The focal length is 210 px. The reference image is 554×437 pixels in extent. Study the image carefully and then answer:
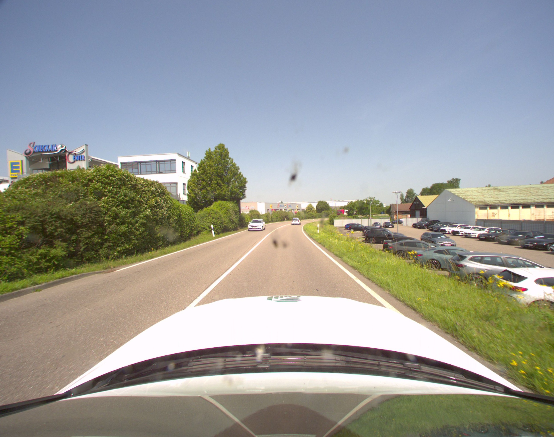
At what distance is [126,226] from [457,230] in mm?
40165

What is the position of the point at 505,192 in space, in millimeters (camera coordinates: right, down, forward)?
(41000, -4431, 37912)

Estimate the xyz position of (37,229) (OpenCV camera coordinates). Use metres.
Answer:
(-6.42, 0.32, 5.48)

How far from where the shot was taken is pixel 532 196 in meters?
34.6

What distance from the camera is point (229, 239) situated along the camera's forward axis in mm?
15642

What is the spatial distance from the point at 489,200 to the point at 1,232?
52452 mm

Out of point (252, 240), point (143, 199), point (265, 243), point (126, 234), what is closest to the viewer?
point (126, 234)

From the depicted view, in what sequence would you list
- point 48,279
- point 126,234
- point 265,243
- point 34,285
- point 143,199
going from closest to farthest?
point 34,285
point 48,279
point 126,234
point 143,199
point 265,243

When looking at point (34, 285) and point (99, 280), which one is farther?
point (99, 280)

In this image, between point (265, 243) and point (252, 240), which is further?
point (252, 240)

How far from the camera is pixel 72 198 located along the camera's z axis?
6756mm

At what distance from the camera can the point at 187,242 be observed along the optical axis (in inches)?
519

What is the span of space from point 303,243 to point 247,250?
13.0 ft

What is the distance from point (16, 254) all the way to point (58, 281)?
3.69 feet

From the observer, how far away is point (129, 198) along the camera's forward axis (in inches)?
318

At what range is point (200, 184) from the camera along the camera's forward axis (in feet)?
84.6

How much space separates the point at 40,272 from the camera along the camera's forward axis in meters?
5.51

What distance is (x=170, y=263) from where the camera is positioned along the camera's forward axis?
7321mm

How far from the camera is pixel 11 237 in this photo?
4.89m

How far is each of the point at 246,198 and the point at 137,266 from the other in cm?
2093

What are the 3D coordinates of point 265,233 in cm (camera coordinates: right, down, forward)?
(-156, 165, 2132)

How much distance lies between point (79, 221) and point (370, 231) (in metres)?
26.0

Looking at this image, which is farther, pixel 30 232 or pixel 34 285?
pixel 30 232
